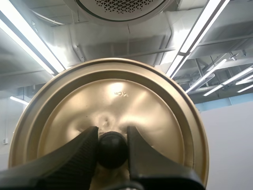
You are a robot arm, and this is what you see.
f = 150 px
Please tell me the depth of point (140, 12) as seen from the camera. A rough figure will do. 1.5 m
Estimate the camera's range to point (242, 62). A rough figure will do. 4.2 m
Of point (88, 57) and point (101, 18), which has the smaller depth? point (101, 18)
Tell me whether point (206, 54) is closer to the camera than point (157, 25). no
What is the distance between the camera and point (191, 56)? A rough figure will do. 2.9 m
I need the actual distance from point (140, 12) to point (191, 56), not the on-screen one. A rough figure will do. 1.8 m
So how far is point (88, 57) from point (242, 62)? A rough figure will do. 4.2 m
